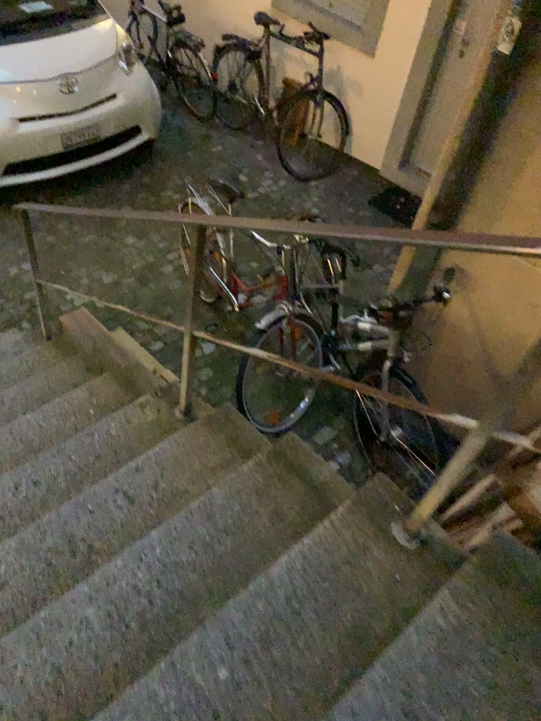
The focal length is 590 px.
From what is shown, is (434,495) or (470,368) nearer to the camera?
(434,495)

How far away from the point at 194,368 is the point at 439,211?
148 cm

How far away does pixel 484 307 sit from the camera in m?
2.65

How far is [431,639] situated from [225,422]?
1.14m

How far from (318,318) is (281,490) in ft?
5.68

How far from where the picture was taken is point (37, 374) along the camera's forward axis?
2893 millimetres

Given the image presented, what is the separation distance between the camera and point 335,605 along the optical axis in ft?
4.53

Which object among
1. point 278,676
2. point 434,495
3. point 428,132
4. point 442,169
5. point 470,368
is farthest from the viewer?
point 428,132

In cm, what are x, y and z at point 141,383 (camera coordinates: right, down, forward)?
(-57, 13, 261)

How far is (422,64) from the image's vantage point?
4355 millimetres

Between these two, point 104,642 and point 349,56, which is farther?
point 349,56

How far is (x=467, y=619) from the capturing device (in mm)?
1229

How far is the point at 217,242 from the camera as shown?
12.1ft

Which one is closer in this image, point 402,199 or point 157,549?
point 157,549

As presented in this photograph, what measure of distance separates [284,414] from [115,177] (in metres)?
2.62

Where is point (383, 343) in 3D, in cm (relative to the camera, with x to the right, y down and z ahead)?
(60, -5, 311)

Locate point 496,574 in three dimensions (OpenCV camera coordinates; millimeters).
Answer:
(502, 491, 1315)

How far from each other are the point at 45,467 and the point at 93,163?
2950 mm

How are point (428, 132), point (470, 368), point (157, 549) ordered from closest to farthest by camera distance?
point (157, 549) → point (470, 368) → point (428, 132)

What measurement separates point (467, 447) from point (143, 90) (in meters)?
4.21

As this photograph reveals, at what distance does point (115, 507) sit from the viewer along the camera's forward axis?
185 centimetres

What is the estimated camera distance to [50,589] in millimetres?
1653

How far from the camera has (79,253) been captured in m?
4.04
